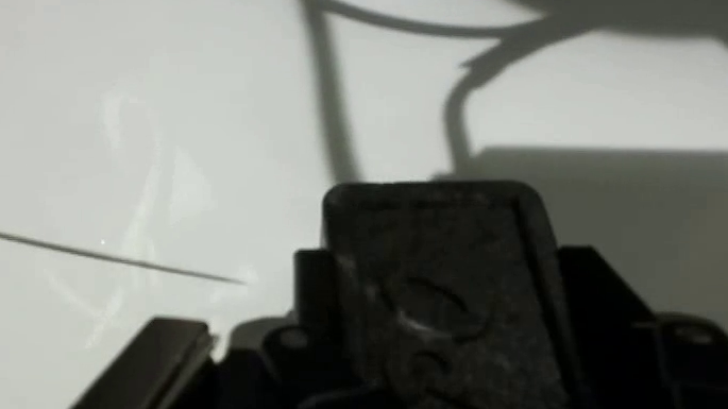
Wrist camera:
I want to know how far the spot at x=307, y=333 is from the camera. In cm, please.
around 12.4 centimetres
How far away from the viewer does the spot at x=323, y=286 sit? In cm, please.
around 14.3 centimetres
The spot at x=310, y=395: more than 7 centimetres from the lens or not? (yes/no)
yes
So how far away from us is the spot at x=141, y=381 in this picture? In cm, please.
around 10.8 centimetres
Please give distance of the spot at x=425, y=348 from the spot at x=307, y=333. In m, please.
around 0.034 metres
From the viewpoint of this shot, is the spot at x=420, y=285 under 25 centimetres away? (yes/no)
yes
